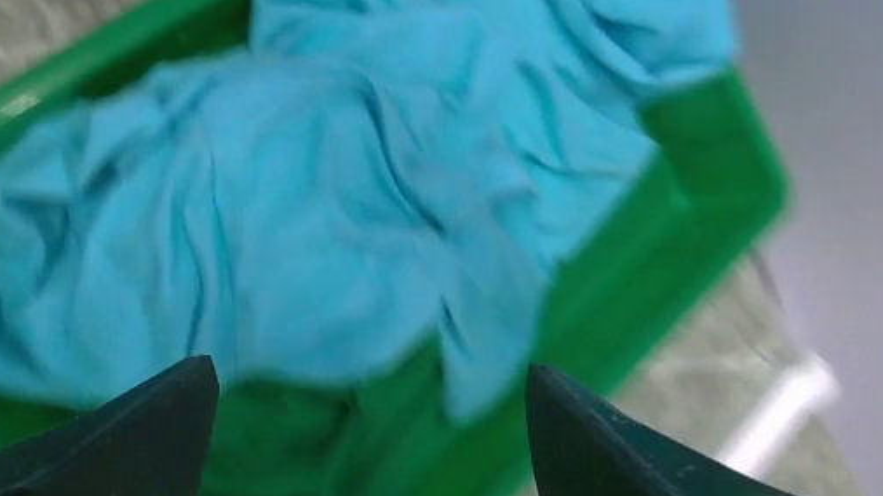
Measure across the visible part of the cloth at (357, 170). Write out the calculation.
Physical size ≈ 19.8 cm
Endpoints: (254, 10), (501, 393)
Apparent size = √((501 - 254)² + (393 - 10)²) = 456 px
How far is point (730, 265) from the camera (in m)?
0.351
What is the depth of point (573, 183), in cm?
36.2
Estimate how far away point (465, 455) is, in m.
0.321
